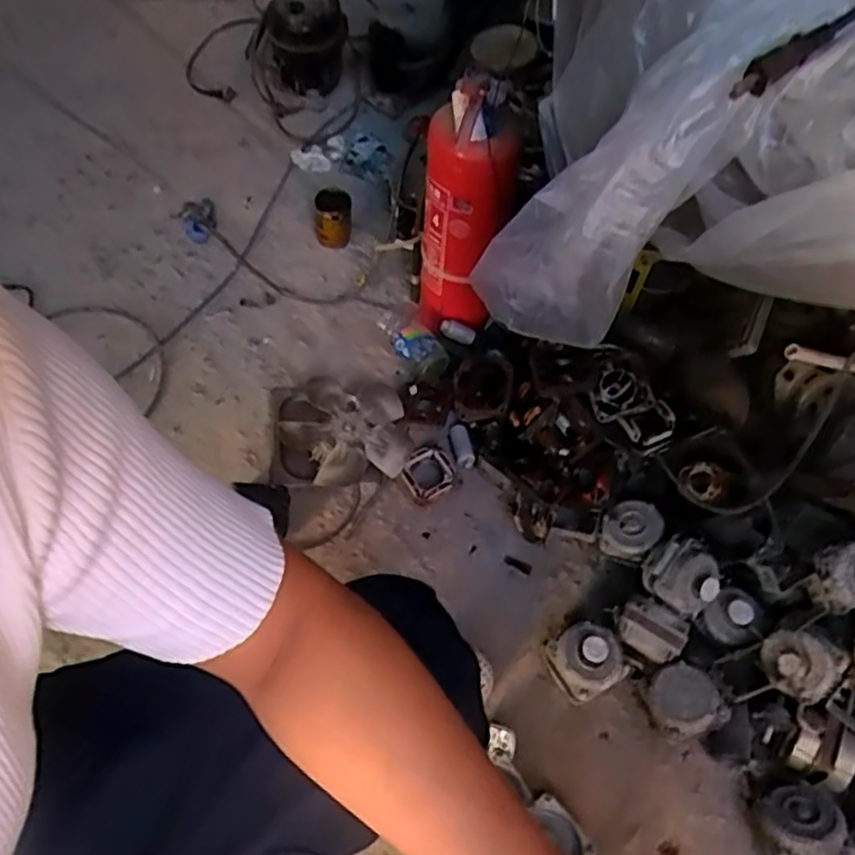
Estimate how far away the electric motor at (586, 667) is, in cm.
87.4
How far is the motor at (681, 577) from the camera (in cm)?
87.5
